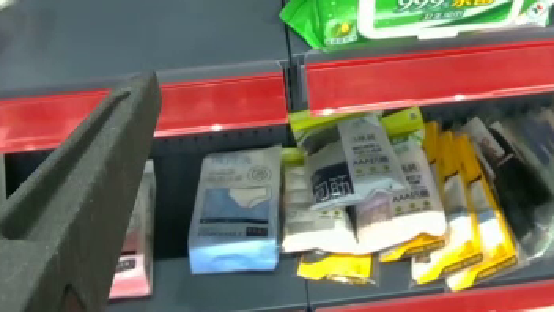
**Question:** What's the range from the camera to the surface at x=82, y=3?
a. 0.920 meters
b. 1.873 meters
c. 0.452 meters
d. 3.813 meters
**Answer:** c

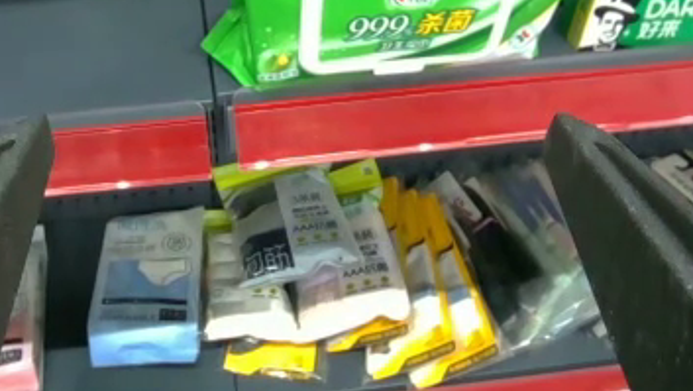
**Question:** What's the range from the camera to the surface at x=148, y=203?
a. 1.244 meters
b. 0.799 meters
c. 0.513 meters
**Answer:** b

